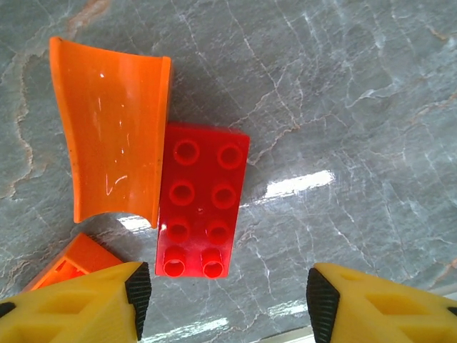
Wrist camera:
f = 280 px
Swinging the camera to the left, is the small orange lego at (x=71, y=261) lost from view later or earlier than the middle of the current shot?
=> later
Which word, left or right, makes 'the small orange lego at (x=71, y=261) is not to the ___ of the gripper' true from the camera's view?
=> right
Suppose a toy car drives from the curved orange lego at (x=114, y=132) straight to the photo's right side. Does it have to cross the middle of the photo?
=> yes
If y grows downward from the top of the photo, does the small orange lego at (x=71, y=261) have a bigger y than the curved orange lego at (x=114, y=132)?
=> yes
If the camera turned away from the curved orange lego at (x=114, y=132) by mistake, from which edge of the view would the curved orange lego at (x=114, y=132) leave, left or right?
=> left
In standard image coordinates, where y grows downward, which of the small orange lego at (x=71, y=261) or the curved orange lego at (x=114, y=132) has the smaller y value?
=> the curved orange lego
